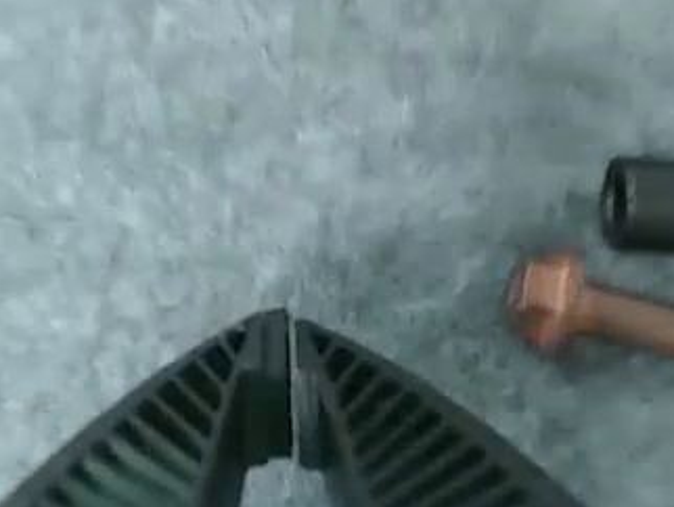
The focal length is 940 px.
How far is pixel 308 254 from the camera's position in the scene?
6.97 inches

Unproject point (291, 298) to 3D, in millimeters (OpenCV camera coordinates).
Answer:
(-8, 8, 174)

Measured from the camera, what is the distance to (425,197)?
181 mm

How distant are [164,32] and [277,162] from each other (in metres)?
0.037

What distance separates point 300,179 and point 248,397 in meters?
0.069

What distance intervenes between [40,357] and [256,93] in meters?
0.064

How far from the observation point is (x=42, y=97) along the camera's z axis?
0.606ft

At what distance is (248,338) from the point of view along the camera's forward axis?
12.7cm

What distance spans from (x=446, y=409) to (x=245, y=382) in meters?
0.025

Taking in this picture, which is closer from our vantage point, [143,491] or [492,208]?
[143,491]

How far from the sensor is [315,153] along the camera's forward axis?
0.183m

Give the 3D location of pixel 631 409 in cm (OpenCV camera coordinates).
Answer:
(5.2, 2.8, 17.0)

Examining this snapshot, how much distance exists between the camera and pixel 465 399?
0.170 m

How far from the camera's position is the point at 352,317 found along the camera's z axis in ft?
0.570

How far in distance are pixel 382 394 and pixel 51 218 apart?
8.4 cm

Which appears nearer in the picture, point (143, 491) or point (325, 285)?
point (143, 491)

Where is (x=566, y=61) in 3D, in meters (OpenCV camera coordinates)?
(0.047, -0.039, 0.191)

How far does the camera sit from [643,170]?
0.167m

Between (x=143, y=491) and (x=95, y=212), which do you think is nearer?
(x=143, y=491)

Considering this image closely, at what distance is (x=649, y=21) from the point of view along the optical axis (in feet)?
0.637
